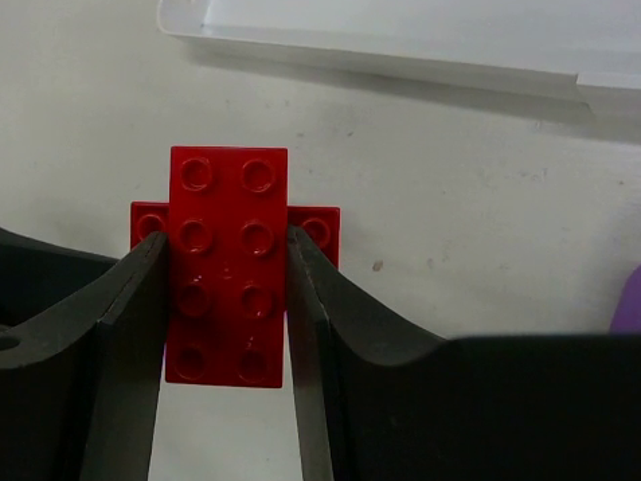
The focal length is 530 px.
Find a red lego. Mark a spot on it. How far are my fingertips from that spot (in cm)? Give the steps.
Where the fingertips would meet: at (228, 240), depth ≈ 14.9 cm
Red lego: at (225, 218), depth ≈ 13.9 cm
Ahead = object depth - fingertip depth = 13.9 - 14.9 = -1.0 cm
Right of the fingertips ≈ -0.1 cm
Down from the fingertips ≈ -0.7 cm
Distance = √(ahead² + right² + down²) = √((-1.0)² + (-0.1)² + (-0.7)²) = 1.2 cm
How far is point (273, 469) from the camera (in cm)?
26.2
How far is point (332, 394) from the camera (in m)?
0.066
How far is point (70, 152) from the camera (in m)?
0.417
